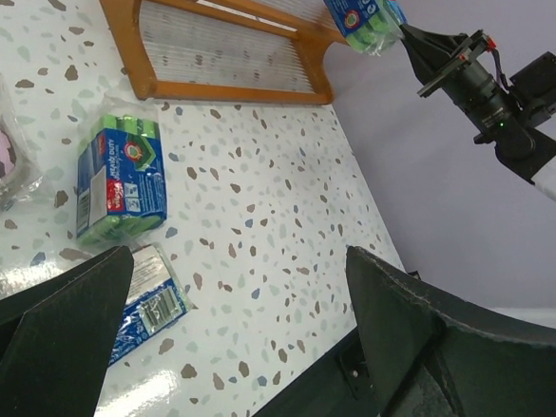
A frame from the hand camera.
Hand placement for shoving the label at <155, 305> toward the gripper: left or right side of it, from the camera's view? Answer: left
If fog creeps into the image from the top edge, which of the blue-green sponge pack at <122, 202> or the label at <155, 305> is swallowed first? Answer: the blue-green sponge pack
